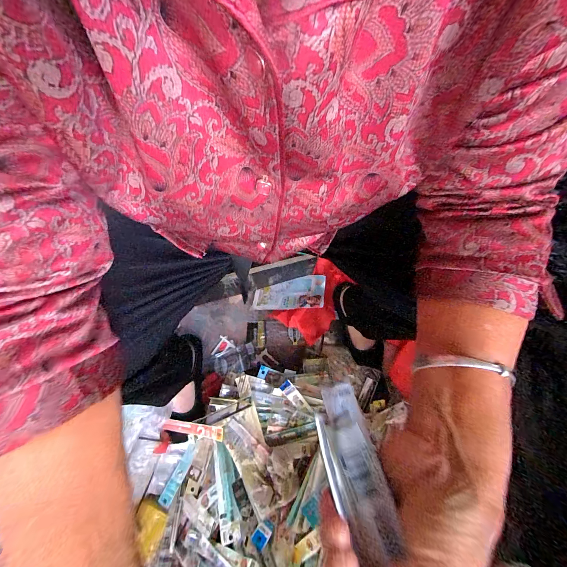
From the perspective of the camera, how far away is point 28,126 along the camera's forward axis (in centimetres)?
12.5

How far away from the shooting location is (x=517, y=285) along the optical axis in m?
0.18

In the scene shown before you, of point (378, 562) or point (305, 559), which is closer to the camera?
point (378, 562)

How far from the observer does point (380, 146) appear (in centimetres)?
16.8

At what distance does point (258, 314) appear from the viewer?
68.0 centimetres

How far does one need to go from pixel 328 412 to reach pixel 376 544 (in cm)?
7.1

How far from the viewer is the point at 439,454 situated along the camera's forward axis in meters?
0.16

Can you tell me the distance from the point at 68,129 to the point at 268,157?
9.6 cm

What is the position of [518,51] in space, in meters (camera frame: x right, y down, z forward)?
(0.100, -0.099, 0.113)

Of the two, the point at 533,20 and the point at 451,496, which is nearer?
the point at 533,20

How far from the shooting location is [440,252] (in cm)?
21.3

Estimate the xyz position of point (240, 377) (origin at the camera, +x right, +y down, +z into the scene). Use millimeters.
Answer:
(-87, 192, 540)

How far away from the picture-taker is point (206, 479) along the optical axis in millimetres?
535

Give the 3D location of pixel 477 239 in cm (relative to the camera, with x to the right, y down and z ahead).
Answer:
(14.5, -3.3, 19.8)

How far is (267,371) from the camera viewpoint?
56.5 cm

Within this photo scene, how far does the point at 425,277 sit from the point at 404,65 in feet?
0.49

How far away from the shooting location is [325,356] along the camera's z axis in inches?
24.93

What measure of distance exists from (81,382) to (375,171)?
236mm

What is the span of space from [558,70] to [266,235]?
0.637 ft

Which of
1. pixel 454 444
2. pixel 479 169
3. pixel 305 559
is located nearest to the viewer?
pixel 454 444

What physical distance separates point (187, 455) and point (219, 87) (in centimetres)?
63.8

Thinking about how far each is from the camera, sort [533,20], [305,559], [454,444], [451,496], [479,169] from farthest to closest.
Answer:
1. [305,559]
2. [479,169]
3. [454,444]
4. [451,496]
5. [533,20]

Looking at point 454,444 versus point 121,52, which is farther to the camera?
point 454,444
